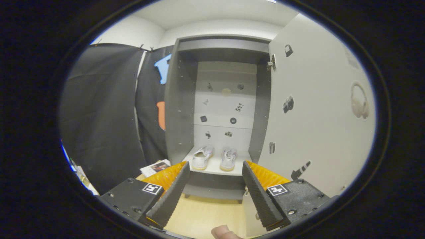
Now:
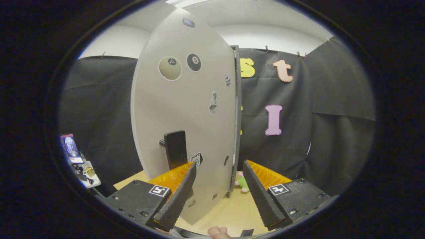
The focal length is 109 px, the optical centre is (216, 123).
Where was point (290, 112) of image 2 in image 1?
hidden
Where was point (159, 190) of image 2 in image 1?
on the gripper
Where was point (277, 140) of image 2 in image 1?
hidden
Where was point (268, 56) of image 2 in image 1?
hidden
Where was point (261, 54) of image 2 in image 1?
hidden
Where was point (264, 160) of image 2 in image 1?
hidden
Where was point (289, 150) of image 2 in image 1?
hidden
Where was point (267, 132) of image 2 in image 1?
hidden
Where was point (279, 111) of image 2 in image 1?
hidden
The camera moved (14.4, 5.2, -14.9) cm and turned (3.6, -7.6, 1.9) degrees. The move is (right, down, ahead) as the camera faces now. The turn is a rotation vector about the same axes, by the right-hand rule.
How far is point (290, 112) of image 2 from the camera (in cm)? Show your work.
In image 1: hidden, so can't triangulate
Depth ≈ 82.7 cm
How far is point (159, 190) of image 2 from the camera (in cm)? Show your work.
In image 1: it moves with the camera, so can't triangulate
Depth ≈ 6.8 cm
